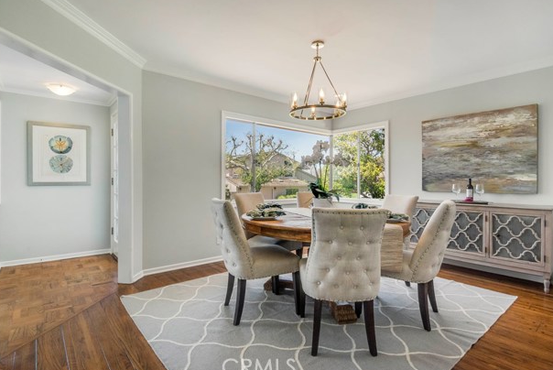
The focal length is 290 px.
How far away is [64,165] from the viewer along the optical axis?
422 cm

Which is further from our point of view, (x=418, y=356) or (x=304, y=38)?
(x=304, y=38)

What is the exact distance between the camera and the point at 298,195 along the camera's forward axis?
12.4ft

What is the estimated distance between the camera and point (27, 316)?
2.43 meters

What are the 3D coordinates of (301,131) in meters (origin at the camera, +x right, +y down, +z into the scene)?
(0.45, -0.96, 5.12)

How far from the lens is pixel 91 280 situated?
3.32 metres

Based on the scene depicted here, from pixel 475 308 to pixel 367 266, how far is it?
1.52m

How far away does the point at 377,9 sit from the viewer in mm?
2212

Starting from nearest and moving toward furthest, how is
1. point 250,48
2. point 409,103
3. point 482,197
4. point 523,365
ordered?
1. point 523,365
2. point 250,48
3. point 482,197
4. point 409,103

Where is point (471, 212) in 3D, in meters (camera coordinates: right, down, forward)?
(2.28, 0.31, 3.33)

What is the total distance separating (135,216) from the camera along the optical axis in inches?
127

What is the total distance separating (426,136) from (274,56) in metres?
2.48

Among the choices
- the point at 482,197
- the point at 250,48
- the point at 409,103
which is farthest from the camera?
the point at 409,103

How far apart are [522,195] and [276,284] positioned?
3.01 meters

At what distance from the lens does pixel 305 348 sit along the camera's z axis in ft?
6.32

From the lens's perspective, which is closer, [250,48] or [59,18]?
[59,18]

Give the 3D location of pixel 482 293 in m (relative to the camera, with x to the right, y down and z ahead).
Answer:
(2.07, 1.08, 2.86)

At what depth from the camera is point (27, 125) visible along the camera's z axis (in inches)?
156

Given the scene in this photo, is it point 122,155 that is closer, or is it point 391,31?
point 391,31

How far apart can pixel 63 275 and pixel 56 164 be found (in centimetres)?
164

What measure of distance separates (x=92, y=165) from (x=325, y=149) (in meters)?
3.72

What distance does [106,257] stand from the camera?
4302 mm

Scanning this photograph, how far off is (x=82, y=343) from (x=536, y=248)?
4144 mm
